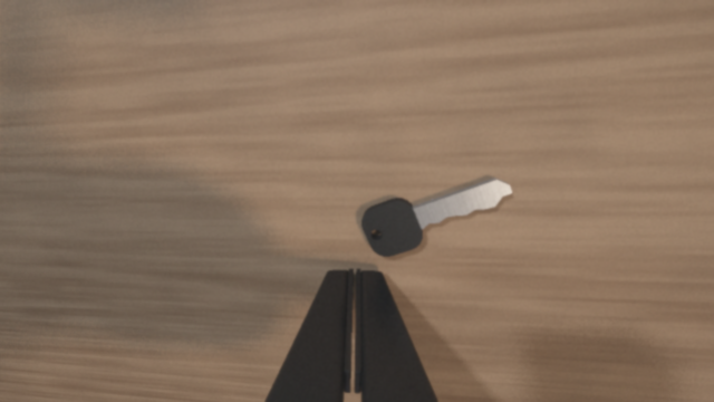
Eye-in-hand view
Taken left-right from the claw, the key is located 1.9 cm to the right.
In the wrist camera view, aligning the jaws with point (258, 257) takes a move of 3.7 cm to the left and 0.3 cm up.
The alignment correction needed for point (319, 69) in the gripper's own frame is 1.1 cm to the left and 7.0 cm up.
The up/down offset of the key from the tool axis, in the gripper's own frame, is 2.5 cm up.
